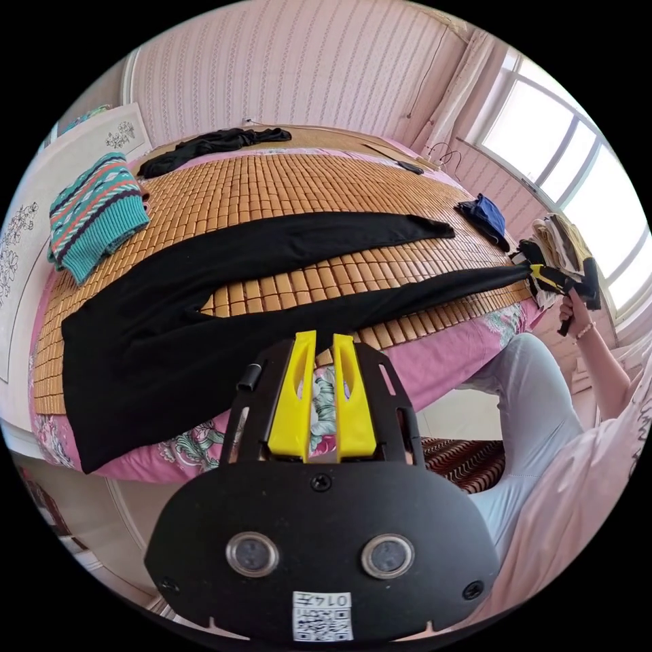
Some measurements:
What's the depth to point (212, 187)? Roughly is fine. Answer: 13 in.
Where along the depth axis is point (373, 322), counting from the camera? Roughly is fine. Answer: 9 in.
Guess how far point (419, 254) is from the lens. Roughly is fine. Answer: 13 in.
From the camera's point of view, is point (324, 198) more than 30 in away? (yes/no) Answer: No.
Work out how far point (447, 464) is from the camera's viewpoint. Roughly is fine. Answer: 11 in.
camera to point (178, 258) distance pls
Roughly is fine. Answer: 9 in.
Estimate the camera's range to point (395, 313). Roughly is fine. Answer: 10 in.
Distance, point (419, 254) to point (373, 322)? Roughly is fine. Answer: 8 in.
